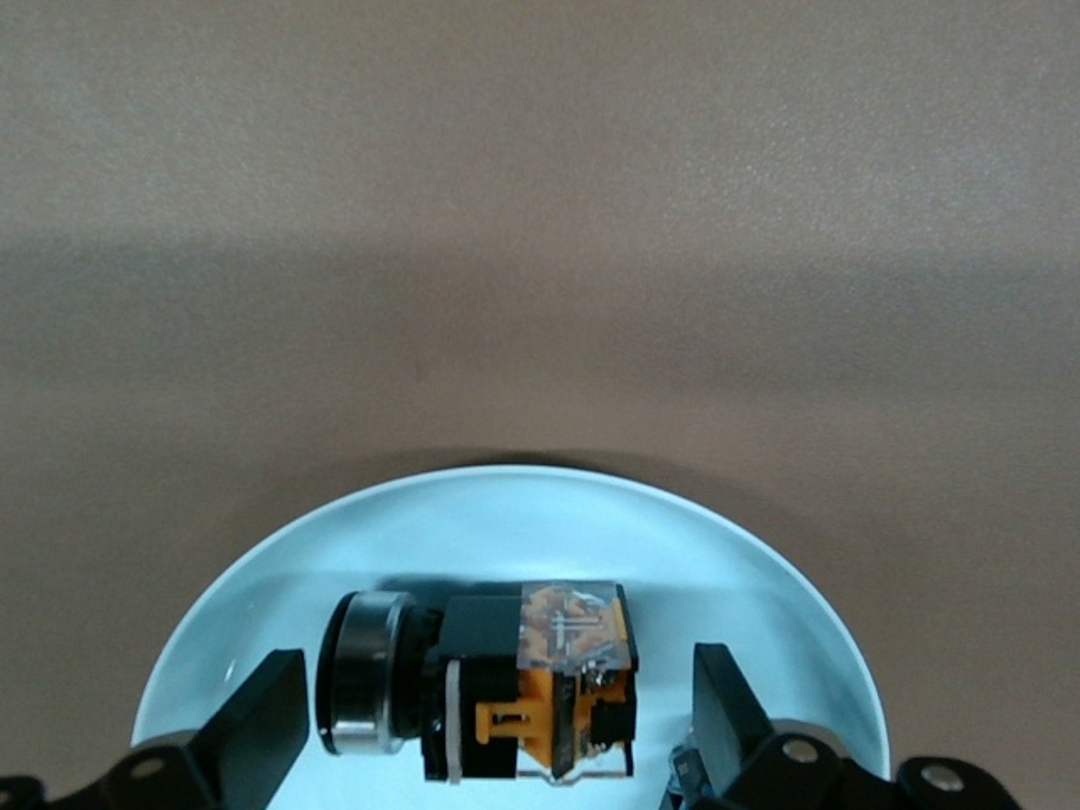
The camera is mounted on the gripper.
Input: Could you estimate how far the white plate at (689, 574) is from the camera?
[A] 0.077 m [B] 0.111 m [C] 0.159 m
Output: [C]
